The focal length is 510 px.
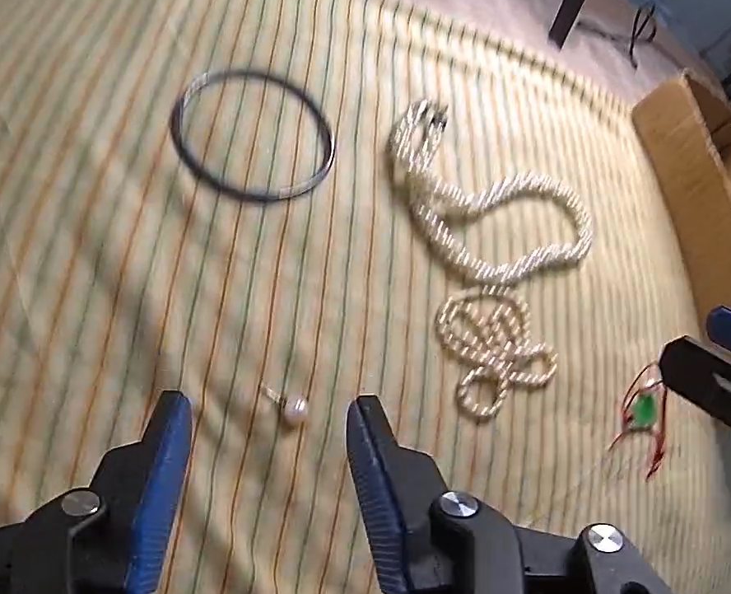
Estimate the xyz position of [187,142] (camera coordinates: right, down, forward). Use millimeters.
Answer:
(-69, -61, 185)

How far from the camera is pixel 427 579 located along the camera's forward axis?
6.8 centimetres

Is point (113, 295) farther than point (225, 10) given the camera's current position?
No

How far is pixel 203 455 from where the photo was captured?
0.502 feet

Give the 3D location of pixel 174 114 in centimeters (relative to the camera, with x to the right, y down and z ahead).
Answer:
(-7.6, -7.5, 18.7)

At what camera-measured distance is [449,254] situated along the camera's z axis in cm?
21.9

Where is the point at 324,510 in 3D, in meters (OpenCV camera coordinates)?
(-0.012, 0.074, 0.165)

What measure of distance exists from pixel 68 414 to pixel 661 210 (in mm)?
379

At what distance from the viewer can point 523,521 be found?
0.197 meters

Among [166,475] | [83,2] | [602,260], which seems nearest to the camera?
[166,475]

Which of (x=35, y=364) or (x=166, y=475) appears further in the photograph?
(x=35, y=364)

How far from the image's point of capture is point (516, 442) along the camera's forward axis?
207 millimetres

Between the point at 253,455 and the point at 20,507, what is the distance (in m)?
0.079

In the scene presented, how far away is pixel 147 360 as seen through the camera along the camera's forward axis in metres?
0.154

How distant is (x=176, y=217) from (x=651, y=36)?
0.611 metres

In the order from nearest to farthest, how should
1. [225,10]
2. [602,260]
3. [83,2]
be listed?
[83,2] → [225,10] → [602,260]

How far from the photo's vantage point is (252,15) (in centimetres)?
22.3

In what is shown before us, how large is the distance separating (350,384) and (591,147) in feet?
0.793

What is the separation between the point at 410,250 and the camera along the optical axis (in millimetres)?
215

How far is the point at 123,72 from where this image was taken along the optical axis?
0.182 m

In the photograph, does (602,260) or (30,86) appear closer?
(30,86)

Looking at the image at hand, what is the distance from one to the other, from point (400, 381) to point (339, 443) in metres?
0.034

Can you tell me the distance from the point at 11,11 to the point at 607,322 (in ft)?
1.112
